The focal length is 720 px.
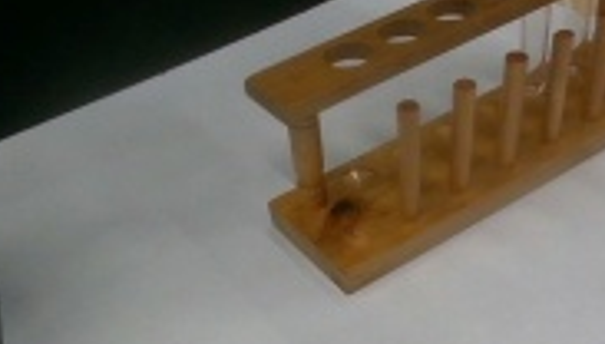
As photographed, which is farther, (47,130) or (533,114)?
(47,130)

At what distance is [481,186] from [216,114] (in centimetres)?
18.7

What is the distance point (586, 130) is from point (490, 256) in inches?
3.69

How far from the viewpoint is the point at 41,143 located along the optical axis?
46.4 cm

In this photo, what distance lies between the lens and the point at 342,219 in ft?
1.121

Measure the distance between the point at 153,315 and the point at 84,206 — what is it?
0.105 m

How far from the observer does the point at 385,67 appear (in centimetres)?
31.5

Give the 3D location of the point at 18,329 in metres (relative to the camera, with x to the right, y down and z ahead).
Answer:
(-0.135, 0.074, 0.330)

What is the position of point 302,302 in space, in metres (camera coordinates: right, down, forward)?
(0.000, 0.060, 0.323)

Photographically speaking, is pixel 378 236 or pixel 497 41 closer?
pixel 378 236

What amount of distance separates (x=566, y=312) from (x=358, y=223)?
0.099 m

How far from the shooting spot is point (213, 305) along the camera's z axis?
32.7 cm

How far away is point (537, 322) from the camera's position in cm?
29.8

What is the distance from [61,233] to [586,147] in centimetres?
27.9

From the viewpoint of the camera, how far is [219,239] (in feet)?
1.200

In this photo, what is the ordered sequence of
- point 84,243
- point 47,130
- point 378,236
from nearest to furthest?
point 378,236 → point 84,243 → point 47,130

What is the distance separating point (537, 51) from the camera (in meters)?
0.399

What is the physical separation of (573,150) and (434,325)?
5.06 inches

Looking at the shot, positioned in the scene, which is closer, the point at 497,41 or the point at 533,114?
the point at 533,114

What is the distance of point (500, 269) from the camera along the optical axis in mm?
325

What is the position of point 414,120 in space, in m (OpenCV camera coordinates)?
(0.046, -0.020, 0.305)

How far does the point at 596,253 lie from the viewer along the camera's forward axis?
1.068 ft

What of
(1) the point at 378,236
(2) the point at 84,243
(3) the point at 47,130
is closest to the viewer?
(1) the point at 378,236
